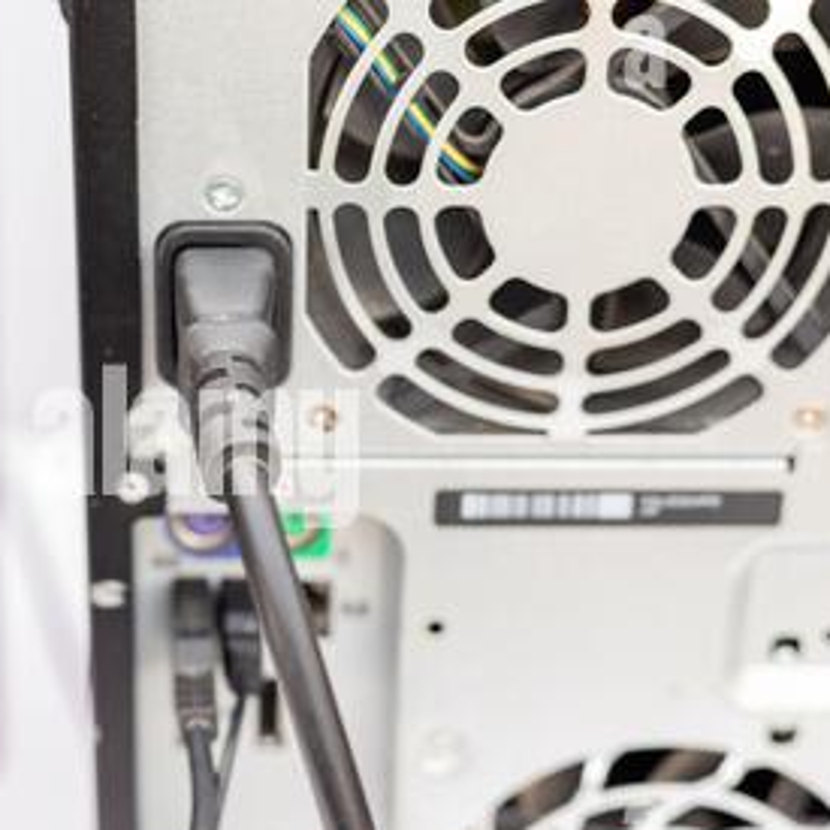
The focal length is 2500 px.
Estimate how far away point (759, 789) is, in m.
0.407
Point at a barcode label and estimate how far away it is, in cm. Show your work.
Location: (608, 508)
Edge pixels: (439, 508), (780, 508)
Size in the image = 780 − 439 = 341 px
Physical size ≈ 5.2 cm
Distance = focal length × physical size / size in the image = 2500 × 5.2 / 341 = 38.1 cm
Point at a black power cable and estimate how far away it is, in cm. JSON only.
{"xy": [245, 481], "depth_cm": 33.1}
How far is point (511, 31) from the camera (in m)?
0.356
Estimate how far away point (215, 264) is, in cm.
36.0
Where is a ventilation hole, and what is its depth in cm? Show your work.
Location: (333, 306)
Edge pixels: (309, 218), (354, 369)
Size in the image = √((354 − 309)² + (369 − 218)²) = 158 px
Physical size ≈ 2.4 cm
Distance = focal length × physical size / size in the image = 2500 × 2.4 / 158 = 38.0 cm
